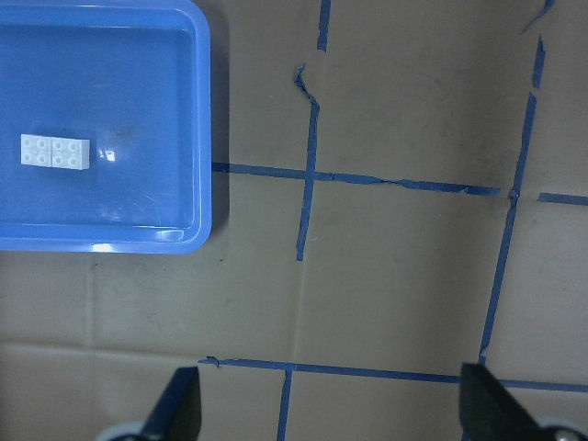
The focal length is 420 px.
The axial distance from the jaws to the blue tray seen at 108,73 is 12 inches.
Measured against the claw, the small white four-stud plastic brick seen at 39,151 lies left.
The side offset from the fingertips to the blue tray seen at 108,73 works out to 8 inches left.
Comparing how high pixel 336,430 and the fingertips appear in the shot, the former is lower.
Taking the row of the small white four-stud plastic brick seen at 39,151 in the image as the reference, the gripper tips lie below it.
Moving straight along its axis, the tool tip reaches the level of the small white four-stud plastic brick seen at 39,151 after 12 inches.
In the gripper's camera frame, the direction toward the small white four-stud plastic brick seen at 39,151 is up.
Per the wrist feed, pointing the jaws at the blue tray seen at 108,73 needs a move up.
